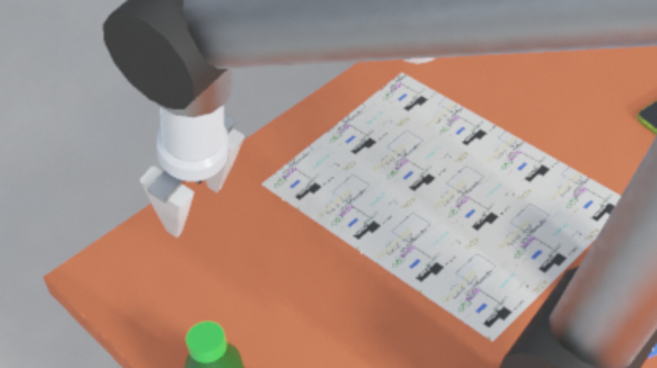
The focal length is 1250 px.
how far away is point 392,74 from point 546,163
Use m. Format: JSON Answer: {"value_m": 0.21}
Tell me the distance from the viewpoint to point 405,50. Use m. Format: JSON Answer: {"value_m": 0.72}
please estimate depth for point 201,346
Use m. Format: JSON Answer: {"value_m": 0.97}
